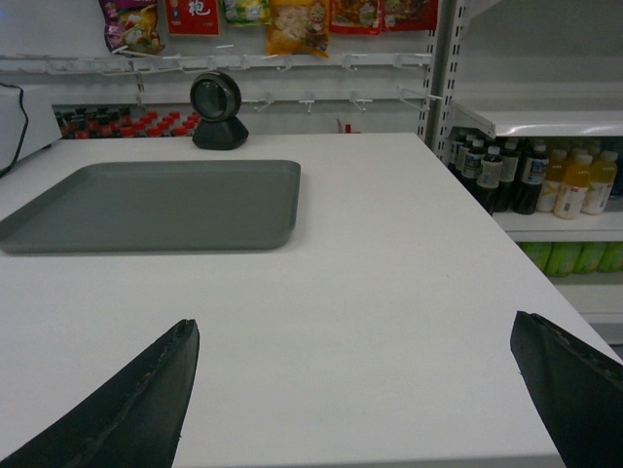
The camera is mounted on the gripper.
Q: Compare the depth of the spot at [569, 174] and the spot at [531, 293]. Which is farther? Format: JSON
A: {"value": "spot at [569, 174]"}
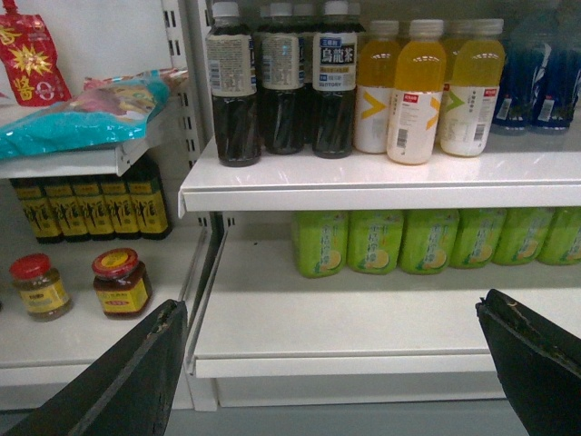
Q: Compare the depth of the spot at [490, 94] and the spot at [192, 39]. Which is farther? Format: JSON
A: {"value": "spot at [192, 39]"}
